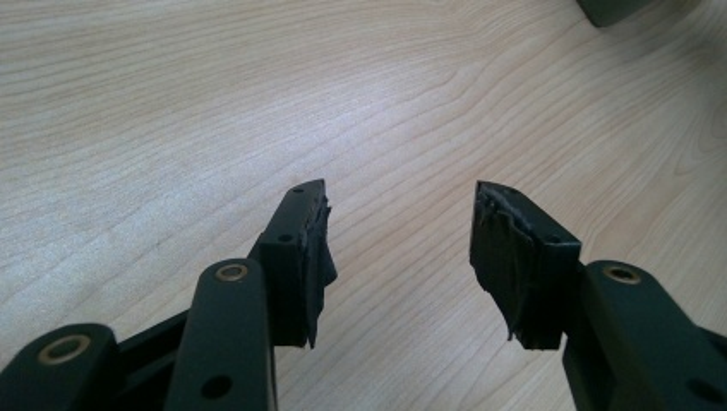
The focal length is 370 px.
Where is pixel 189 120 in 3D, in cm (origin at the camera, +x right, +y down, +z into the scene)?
(-6.4, -3.1, 13.7)

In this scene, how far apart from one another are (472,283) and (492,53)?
0.13 m

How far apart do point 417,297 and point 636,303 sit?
102mm

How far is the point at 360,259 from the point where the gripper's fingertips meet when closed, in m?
0.05

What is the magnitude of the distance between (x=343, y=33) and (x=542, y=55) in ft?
0.44

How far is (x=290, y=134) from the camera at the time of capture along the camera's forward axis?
15.2 centimetres

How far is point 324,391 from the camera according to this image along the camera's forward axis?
0.440 feet

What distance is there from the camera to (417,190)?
6.70 inches

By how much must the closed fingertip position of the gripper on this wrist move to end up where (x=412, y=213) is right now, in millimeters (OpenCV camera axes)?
(12, 1, 55)

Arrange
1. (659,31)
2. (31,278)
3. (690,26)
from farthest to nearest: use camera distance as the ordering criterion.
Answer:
(690,26) → (659,31) → (31,278)

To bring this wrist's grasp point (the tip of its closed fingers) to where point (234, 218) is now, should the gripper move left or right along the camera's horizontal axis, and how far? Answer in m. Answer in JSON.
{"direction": "left", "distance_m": 0.057}

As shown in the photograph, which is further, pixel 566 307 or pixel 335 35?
pixel 335 35

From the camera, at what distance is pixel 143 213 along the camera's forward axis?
0.12 metres

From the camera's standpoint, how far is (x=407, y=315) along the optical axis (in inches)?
6.05

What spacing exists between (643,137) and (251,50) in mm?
261

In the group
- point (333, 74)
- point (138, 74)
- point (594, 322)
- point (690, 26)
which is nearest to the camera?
point (594, 322)

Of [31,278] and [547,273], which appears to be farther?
[31,278]

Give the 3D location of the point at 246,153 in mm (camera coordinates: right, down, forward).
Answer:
(-45, -20, 143)

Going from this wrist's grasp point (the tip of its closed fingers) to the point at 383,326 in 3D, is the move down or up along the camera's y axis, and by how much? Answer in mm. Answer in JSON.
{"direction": "down", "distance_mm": 46}

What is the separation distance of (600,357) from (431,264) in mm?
101

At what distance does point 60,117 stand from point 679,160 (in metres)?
0.36

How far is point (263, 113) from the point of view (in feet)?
0.49

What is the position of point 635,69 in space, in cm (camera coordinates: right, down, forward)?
(20.0, -10.1, 27.2)

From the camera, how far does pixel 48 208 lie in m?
0.11

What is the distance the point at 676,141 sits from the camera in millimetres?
271

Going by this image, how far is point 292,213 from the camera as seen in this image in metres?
0.09

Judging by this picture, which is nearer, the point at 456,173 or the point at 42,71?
the point at 42,71
